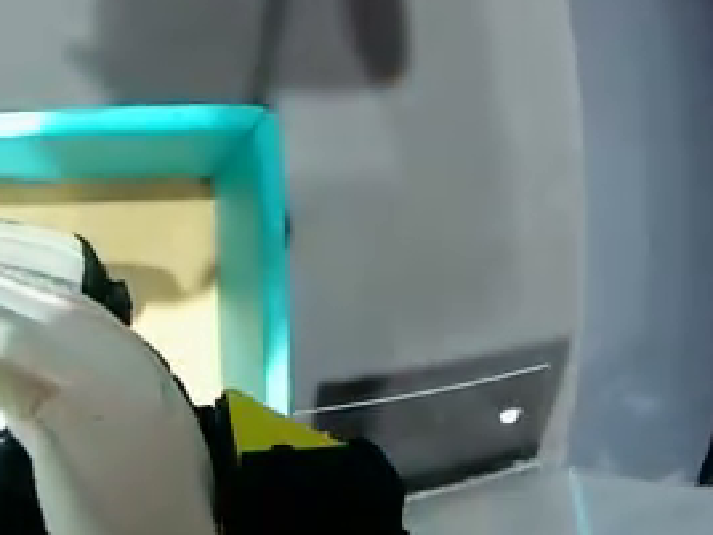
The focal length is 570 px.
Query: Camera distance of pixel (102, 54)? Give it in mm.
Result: 286 mm
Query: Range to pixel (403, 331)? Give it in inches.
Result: 15.0 in
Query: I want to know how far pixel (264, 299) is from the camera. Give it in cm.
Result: 20.4 cm
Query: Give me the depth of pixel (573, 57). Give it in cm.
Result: 40.9 cm
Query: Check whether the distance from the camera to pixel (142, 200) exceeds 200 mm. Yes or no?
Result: Yes
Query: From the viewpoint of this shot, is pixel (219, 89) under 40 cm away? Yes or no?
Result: Yes
